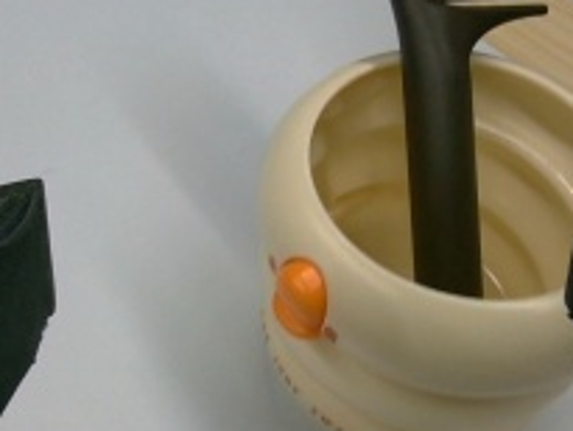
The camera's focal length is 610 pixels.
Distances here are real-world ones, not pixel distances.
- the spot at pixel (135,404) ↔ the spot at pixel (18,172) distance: 12.4 cm
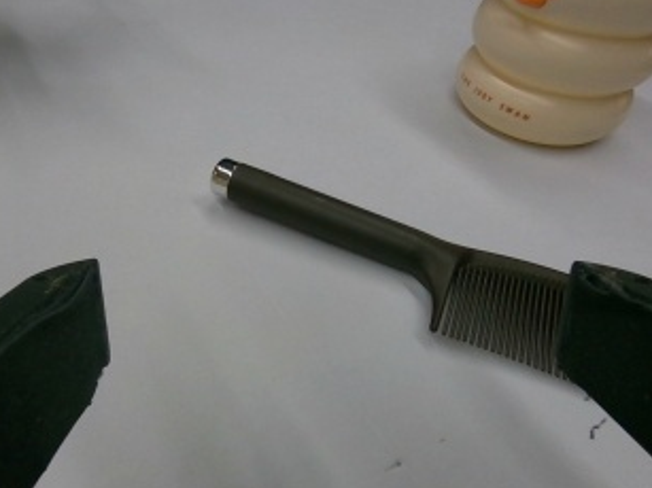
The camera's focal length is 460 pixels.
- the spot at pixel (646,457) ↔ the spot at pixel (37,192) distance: 27.3 cm
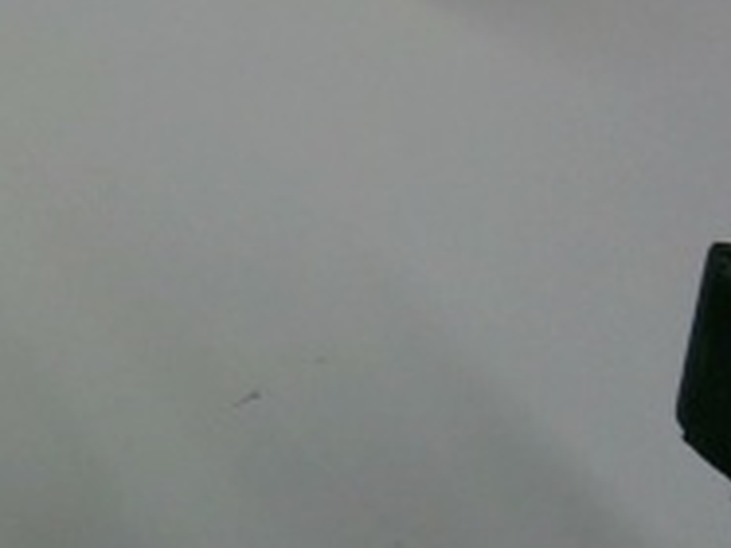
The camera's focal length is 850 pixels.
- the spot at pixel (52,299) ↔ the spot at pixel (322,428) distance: 6.9 cm
